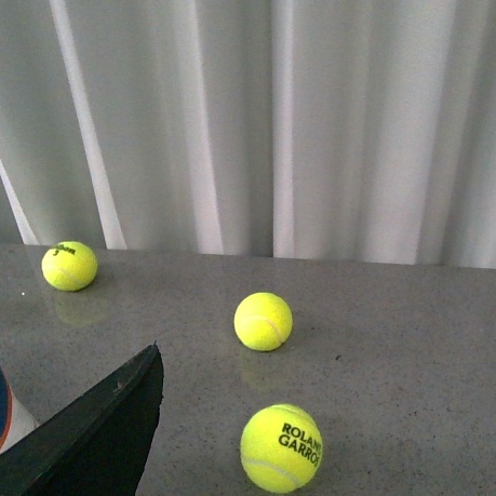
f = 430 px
**Do the fingers need to come up or go down in the wrist cam's view to aim at the lettered ball at [281, 446]?**
To line up on the lettered ball at [281, 446], the camera view shows the gripper should go down.

**Is the lettered ball at [281, 446] on the gripper's right or left side?**
Relative to my fingers, the lettered ball at [281, 446] is on my left.

